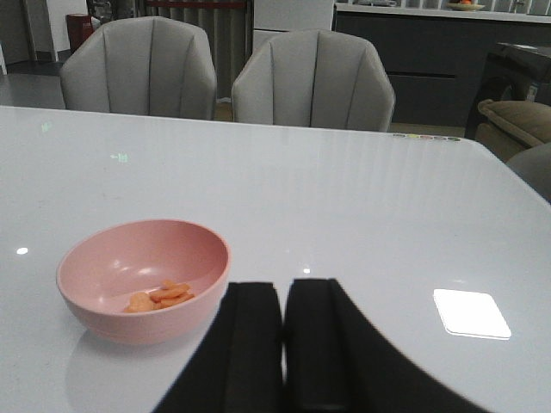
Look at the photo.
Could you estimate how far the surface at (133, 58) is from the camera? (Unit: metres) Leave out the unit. 1.363
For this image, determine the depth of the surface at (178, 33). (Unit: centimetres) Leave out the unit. 133.3
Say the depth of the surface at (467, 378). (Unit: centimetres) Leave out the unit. 32.7
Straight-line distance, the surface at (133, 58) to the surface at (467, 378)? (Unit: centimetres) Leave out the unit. 132.7
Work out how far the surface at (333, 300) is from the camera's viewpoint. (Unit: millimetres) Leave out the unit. 104
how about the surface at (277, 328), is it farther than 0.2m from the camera no
